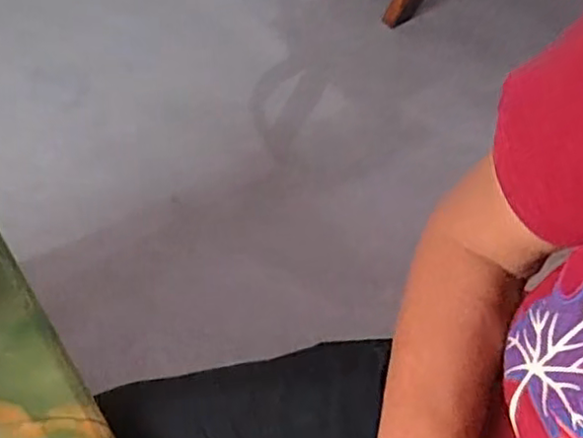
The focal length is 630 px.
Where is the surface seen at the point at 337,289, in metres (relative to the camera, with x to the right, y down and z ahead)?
(0.075, 0.121, 1.112)

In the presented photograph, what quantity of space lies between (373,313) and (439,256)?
2.412 feet

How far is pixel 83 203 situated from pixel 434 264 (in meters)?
0.895

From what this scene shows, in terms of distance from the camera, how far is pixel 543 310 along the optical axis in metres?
0.296

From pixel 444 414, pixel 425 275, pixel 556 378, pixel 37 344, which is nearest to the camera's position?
pixel 556 378

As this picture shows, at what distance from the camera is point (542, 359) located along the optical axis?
0.295m

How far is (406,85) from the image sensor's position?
1799 mm

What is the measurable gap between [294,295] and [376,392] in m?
0.624

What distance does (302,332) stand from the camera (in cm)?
108.8

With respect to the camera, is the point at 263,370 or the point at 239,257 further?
the point at 239,257

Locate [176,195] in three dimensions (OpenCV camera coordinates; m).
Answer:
(-0.229, -0.046, 1.215)

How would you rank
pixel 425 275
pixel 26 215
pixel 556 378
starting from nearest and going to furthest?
pixel 556 378, pixel 425 275, pixel 26 215

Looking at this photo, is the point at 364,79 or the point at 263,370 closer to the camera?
the point at 263,370

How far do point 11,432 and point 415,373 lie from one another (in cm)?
33.3

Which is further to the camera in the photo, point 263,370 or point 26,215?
point 26,215

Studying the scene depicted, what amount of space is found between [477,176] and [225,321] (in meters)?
0.750

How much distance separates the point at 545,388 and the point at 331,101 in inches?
58.27

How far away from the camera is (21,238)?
1.087m

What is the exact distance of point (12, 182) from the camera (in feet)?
3.479

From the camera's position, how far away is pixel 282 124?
66.57 inches

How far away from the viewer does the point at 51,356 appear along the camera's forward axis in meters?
0.526

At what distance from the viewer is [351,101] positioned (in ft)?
5.746

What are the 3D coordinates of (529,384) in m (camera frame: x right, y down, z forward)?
(0.102, 0.072, 0.295)
